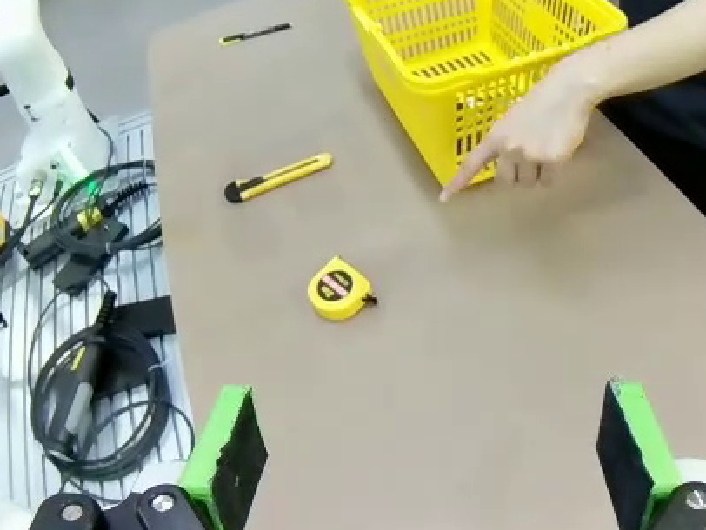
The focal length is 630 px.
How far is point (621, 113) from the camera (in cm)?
93.1
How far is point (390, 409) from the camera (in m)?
0.56
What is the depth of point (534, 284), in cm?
64.6
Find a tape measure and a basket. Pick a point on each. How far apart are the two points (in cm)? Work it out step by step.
Tape measure: pixel (341, 287), depth ≈ 64.3 cm
Basket: pixel (513, 75), depth ≈ 61.4 cm
Difference in the image plane ≈ 27.5 cm
Depth difference = 64.3 - 61.4 = 2.9 cm
Distance = √(difference in the image plane² + depth difference²) = √(27.5² + 2.9²) = 27.7 cm
